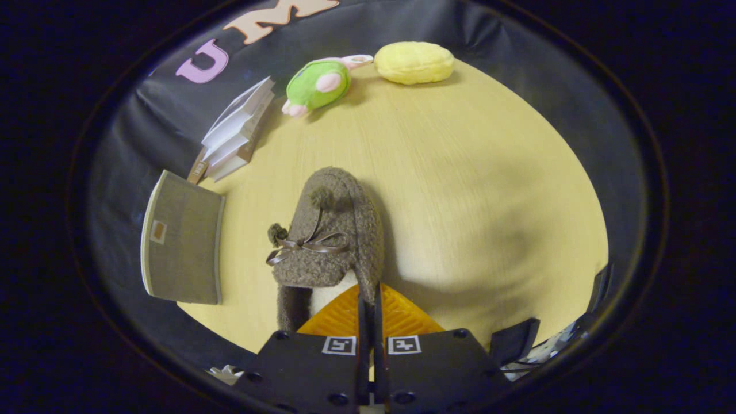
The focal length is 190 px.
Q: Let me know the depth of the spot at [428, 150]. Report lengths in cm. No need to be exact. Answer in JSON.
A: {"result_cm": 23}
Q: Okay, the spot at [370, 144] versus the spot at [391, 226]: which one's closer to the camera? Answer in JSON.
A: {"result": "spot at [391, 226]"}
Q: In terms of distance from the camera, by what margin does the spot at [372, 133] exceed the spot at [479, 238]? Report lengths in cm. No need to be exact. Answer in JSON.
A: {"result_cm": 9}
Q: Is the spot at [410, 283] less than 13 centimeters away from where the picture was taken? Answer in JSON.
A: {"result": false}
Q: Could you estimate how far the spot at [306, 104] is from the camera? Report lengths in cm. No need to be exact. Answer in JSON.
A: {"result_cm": 30}
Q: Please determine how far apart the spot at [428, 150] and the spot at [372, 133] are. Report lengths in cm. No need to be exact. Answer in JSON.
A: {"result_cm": 9}
